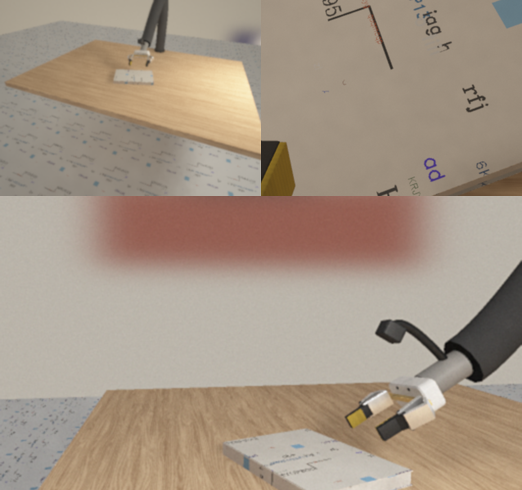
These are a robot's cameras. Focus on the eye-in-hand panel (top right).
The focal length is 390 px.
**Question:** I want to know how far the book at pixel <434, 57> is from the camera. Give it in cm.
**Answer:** Estimated at 18.2 cm.

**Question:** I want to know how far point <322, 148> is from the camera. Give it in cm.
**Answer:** Estimated at 17.2 cm.

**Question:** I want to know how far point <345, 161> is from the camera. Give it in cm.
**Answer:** Estimated at 16.8 cm.

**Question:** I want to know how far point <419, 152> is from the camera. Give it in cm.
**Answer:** Estimated at 16.4 cm.

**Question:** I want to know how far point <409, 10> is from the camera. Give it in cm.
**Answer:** Estimated at 19.7 cm.

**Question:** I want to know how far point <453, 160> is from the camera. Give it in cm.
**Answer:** Estimated at 16.0 cm.

